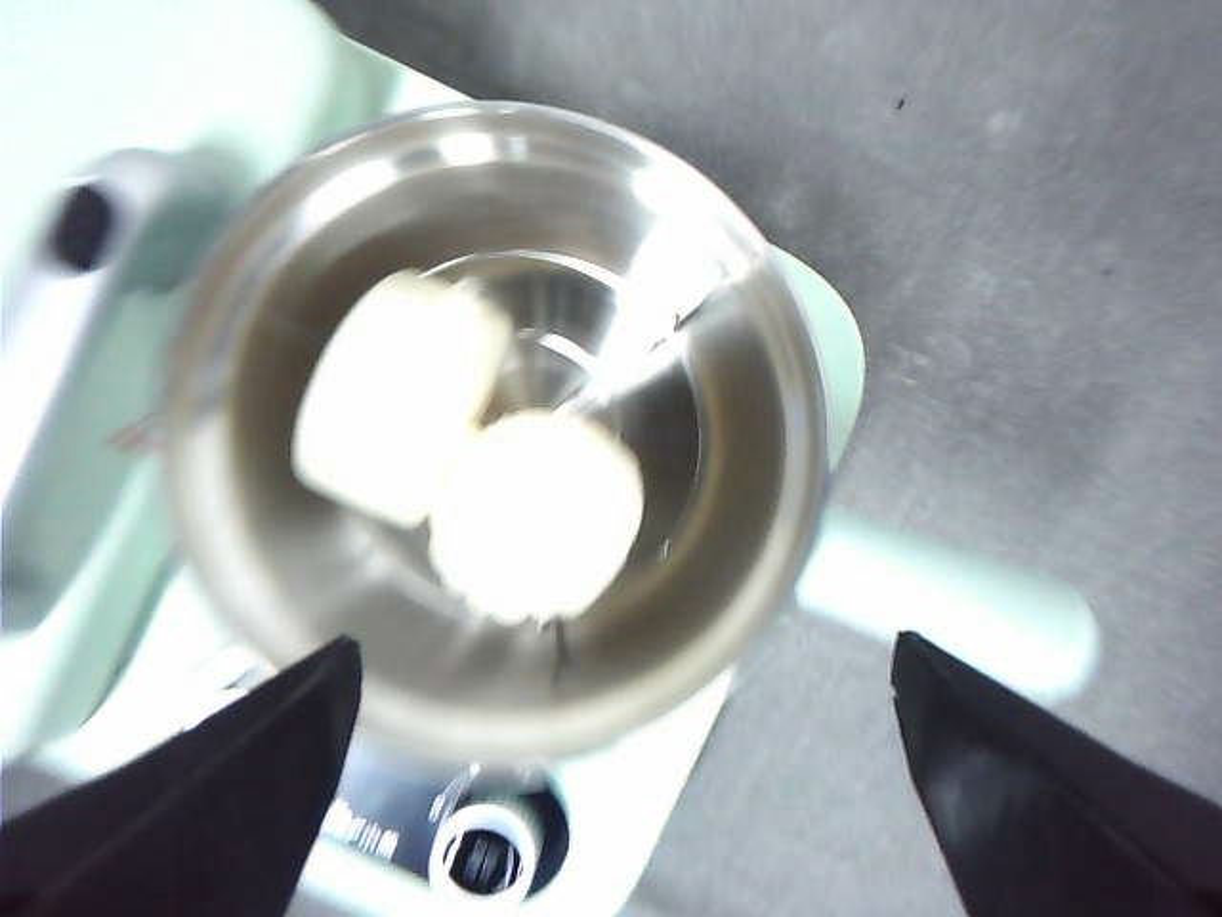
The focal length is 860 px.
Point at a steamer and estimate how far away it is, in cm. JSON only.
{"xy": [503, 425], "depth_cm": 21.2}
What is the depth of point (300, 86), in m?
0.232
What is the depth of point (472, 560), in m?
0.216
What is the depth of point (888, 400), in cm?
33.5
